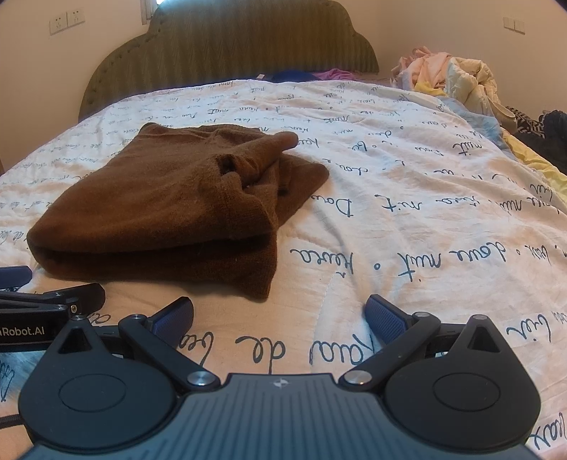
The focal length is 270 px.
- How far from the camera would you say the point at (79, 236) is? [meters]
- 0.138 meters
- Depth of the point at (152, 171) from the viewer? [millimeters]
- 210 millimeters
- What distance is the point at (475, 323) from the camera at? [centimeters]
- 7.3 centimeters
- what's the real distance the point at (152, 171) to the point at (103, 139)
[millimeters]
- 323 millimeters
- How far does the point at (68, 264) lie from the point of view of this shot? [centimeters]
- 14.8 centimeters
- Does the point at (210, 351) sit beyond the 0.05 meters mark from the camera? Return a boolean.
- true
